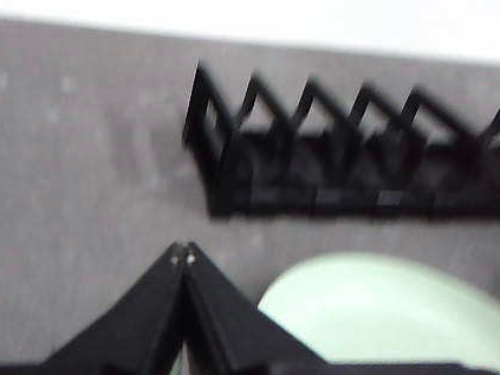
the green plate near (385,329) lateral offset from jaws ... 127 mm to the right.
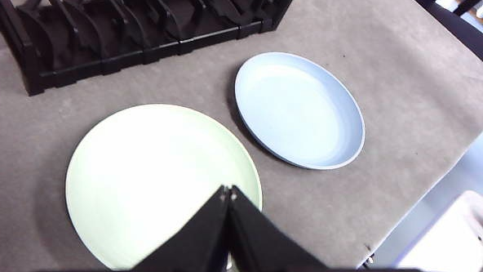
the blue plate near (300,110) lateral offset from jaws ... 106 mm to the right.
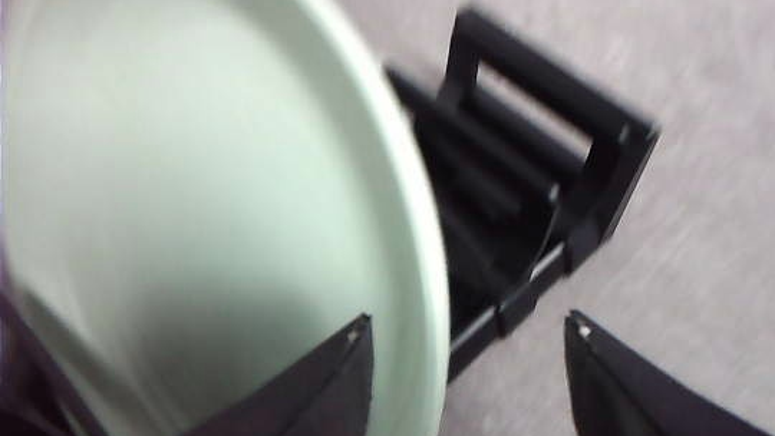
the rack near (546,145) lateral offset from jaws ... 37 mm to the right.
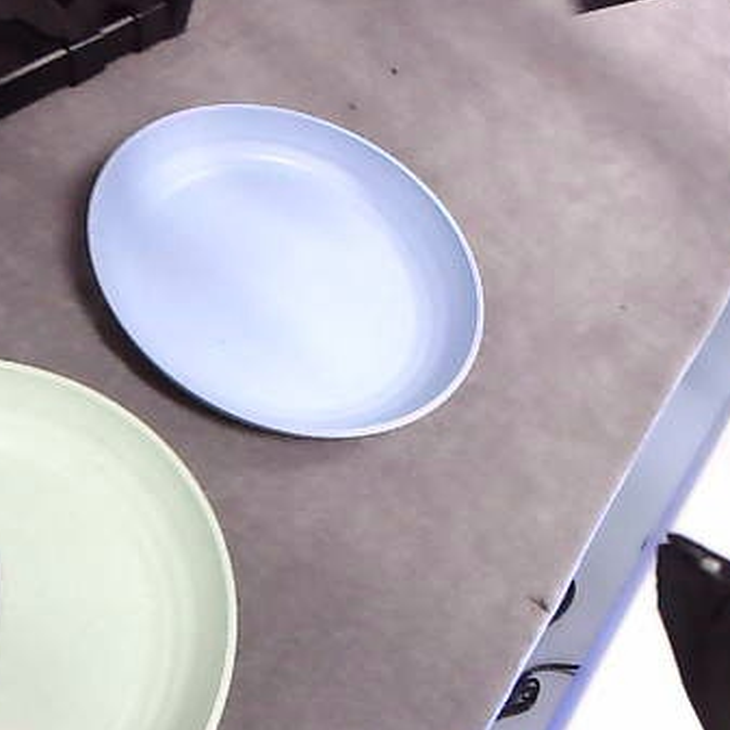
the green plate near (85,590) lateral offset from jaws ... 92 mm to the left.
